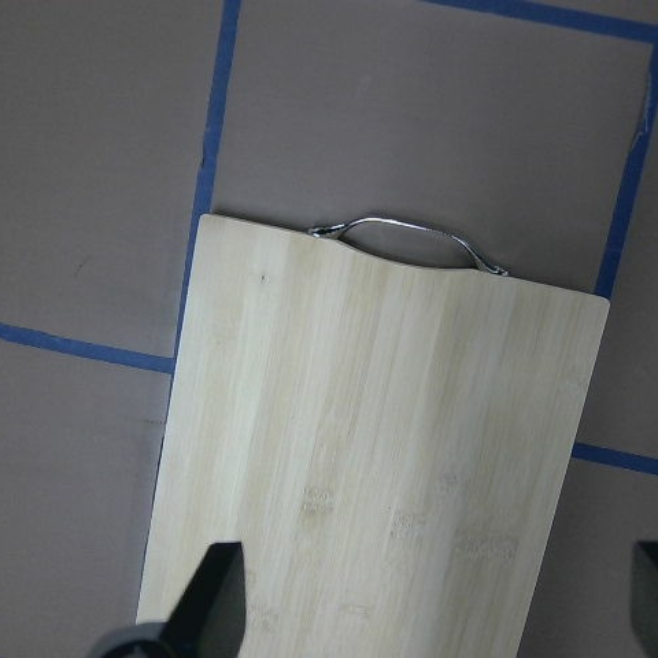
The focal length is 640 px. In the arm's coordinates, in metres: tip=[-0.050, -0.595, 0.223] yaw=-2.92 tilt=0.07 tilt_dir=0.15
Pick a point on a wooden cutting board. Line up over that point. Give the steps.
Wooden cutting board: at (374, 411)
Going straight down, the gripper lands at: (432, 389)
Error right in the picture ≈ -0.034 m
Error up in the picture ≈ -0.013 m
Picture right, in the arm's axes = (cos(yaw), sin(yaw)) = (cos(-2.92), sin(-2.92)) = (-0.976, -0.220)
Picture up, in the arm's axes = (-sin(yaw), cos(yaw)) = (0.220, -0.976)
Move = error right × picture right + error up × picture up = -0.034 × (-0.976, -0.220) + (-0.013) × (0.220, -0.976) = (0.030, 0.020) m
Target = tip + move = (-0.050, -0.595) + (0.030, 0.020) = (-0.020, -0.575) m
Length of the move = √(0.030² + 0.020²) = 0.036 m
Lined up before moving (within 0.02 m)? 0.036 ≥ 0.02, so no
